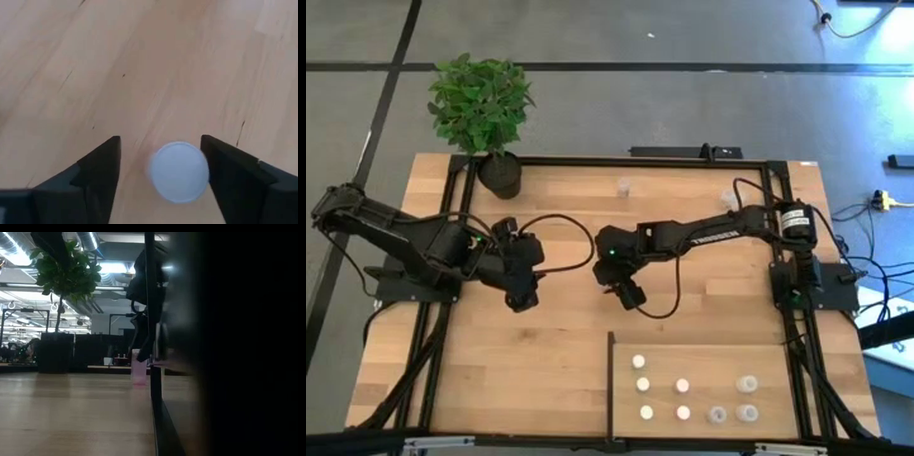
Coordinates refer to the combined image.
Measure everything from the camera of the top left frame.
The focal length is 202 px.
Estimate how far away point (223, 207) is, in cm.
8.7
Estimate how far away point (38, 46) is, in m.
0.163
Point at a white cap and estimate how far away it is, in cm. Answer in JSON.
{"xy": [178, 172], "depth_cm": 8.8}
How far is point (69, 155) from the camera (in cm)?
14.5
